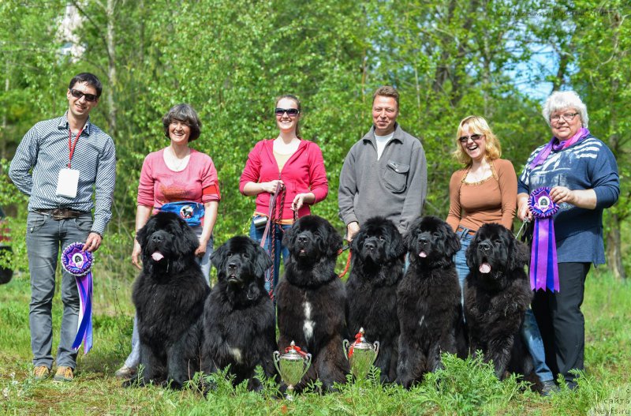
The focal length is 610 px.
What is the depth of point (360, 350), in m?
4.46
